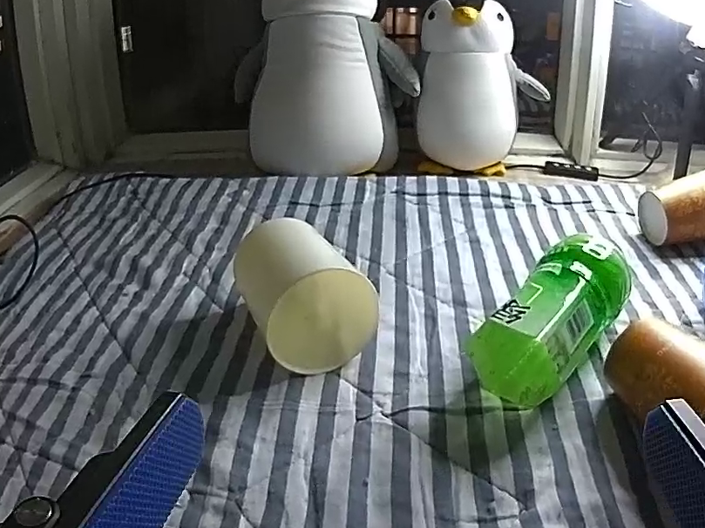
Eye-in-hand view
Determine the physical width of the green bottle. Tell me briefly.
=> Probably around 2.3 inches.
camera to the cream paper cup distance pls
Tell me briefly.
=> Somewhere near 12.3 inches.
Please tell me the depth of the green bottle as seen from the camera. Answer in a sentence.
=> It's about 11.7 inches away.
